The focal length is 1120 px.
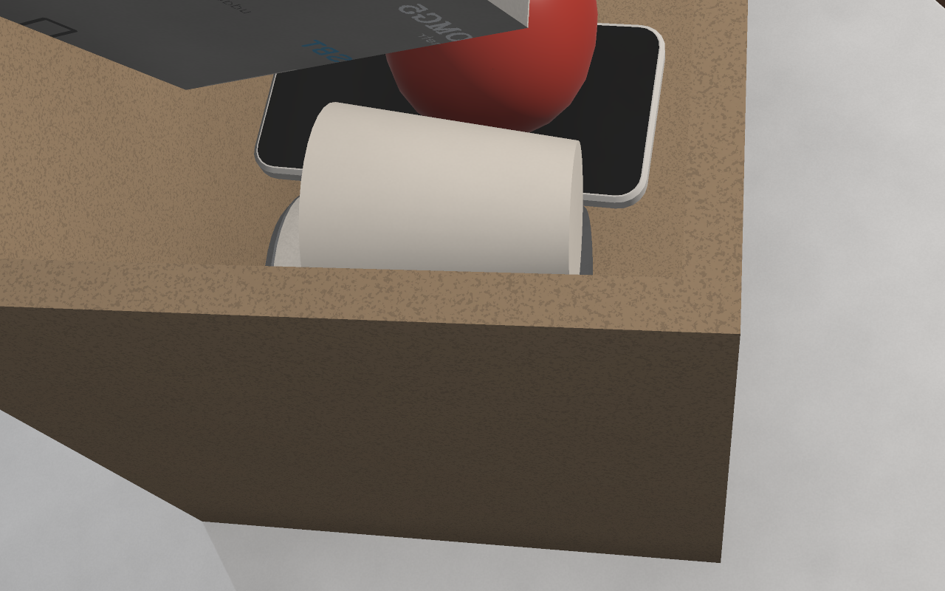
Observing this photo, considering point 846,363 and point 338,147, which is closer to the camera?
point 338,147

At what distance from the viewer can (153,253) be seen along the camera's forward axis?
0.375 metres

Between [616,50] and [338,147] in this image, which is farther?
[616,50]

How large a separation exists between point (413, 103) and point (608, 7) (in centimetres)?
17.5

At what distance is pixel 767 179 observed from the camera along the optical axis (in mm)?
457

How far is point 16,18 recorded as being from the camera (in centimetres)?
28.6

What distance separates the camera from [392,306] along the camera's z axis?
217 millimetres

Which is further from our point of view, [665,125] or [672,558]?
[665,125]

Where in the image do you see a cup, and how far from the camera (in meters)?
[438,196], 0.317 meters

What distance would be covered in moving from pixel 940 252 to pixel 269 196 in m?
0.269

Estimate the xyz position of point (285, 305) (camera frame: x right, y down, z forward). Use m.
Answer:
(-0.037, 0.002, 0.221)

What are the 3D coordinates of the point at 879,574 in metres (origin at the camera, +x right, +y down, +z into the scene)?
(0.141, 0.097, 0.388)

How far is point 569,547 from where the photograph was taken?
404 mm

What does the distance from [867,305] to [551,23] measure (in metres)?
0.178

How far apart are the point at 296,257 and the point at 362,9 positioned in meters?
0.142

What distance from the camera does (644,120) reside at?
388 mm

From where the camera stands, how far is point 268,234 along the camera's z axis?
47.0 cm

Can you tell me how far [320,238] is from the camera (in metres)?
0.319
